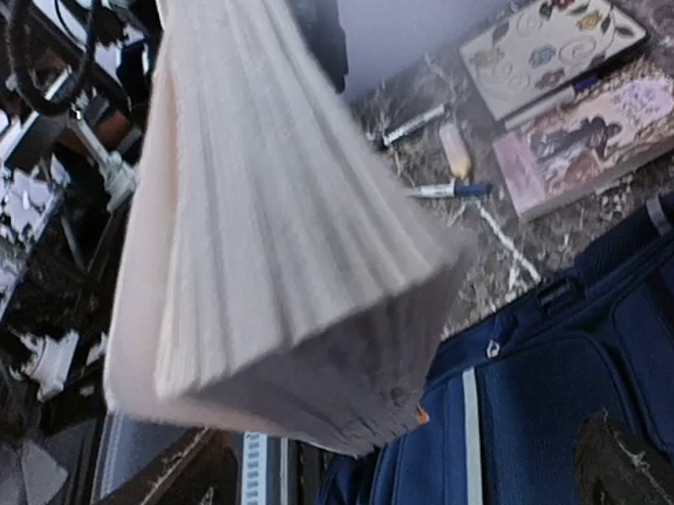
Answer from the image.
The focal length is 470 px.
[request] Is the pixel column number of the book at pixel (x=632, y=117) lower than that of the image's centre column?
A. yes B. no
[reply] B
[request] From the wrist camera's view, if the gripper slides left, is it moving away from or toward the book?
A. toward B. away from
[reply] B
